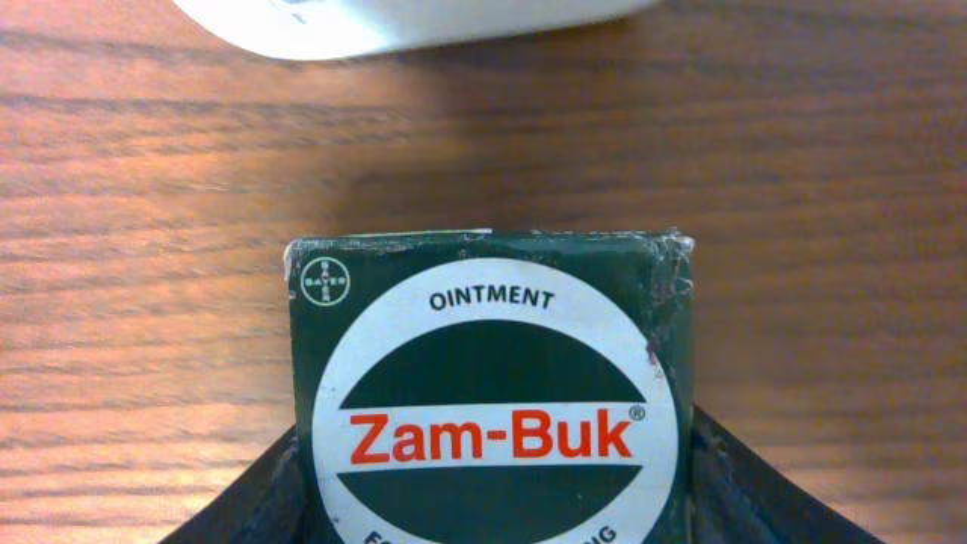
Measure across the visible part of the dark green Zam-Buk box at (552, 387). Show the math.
Actual size ≈ 5.8 cm
Edges: (295, 387), (691, 387)
Apparent size = 691 − 295 = 396 px
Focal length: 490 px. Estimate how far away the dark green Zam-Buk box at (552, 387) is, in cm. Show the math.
Depth = focal length × actual size / apparent size = 490 × 5.8 / 396 = 7.2 cm
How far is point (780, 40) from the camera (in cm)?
10.1
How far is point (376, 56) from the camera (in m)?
0.101
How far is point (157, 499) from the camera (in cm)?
10.2
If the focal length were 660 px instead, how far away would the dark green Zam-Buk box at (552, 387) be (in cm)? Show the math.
Depth = focal length × actual size / apparent size = 660 × 5.8 / 396 = 9.7 cm
